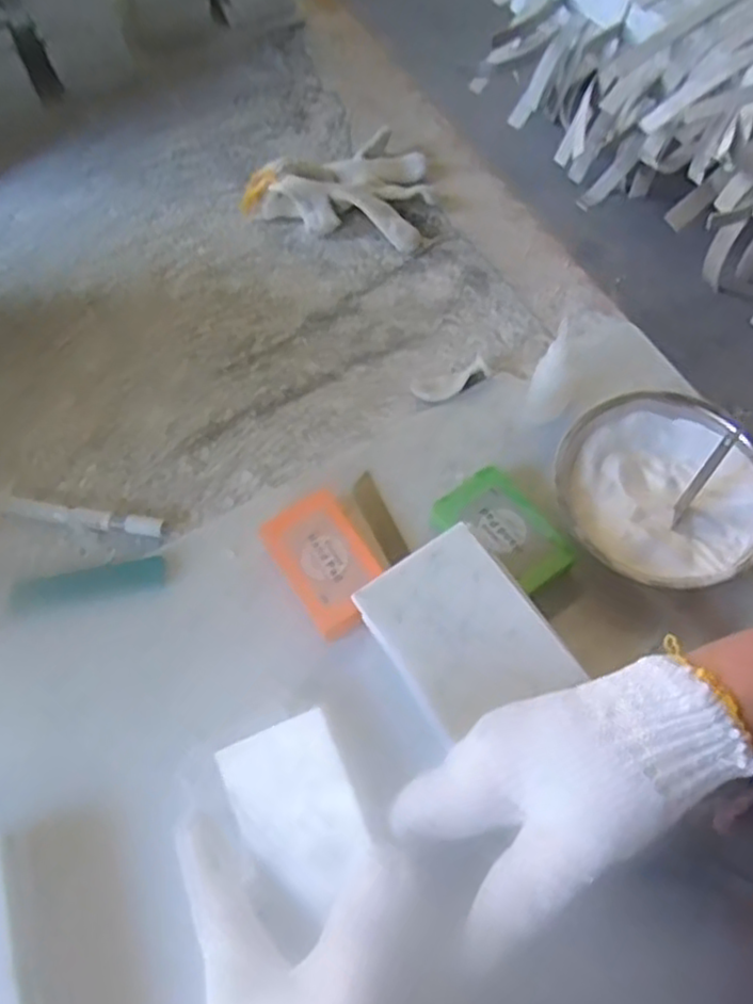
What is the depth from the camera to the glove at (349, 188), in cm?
70.5
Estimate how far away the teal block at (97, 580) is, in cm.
54.9
